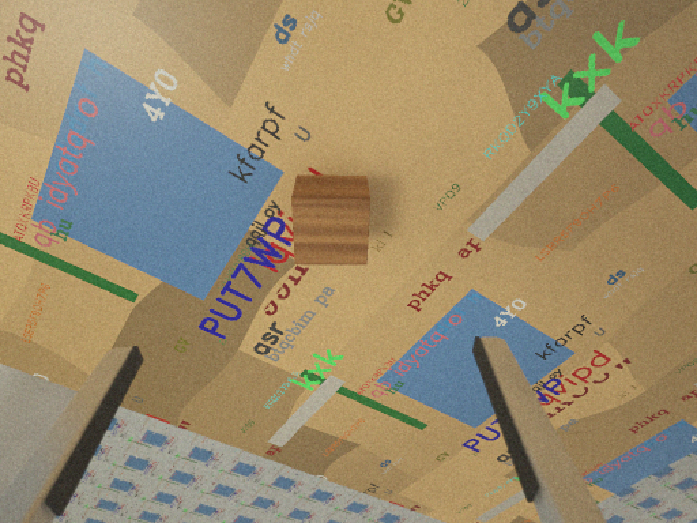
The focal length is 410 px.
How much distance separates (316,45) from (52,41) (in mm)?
98

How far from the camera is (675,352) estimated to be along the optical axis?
0.246 metres

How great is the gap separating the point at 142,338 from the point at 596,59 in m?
0.258

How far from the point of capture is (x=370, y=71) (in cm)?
15.9

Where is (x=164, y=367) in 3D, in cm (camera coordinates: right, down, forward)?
(-11.1, 6.3, 24.3)

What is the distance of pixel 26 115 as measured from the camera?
165 mm

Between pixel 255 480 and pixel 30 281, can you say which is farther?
pixel 255 480

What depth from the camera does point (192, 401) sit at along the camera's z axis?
0.260 meters

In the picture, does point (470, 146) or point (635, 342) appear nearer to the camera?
point (470, 146)

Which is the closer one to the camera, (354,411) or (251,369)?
(251,369)

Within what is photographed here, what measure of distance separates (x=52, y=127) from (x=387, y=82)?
0.139 meters

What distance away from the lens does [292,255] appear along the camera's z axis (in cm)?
20.4

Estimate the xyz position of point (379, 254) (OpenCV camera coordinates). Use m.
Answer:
(0.015, -0.004, 0.204)

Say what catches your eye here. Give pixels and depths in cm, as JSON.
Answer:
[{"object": "block", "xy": [331, 219], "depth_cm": 16.3}]

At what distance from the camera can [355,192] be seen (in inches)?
6.49

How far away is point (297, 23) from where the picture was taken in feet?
0.493

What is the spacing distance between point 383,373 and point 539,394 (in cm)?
10.5

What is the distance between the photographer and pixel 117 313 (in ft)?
0.724
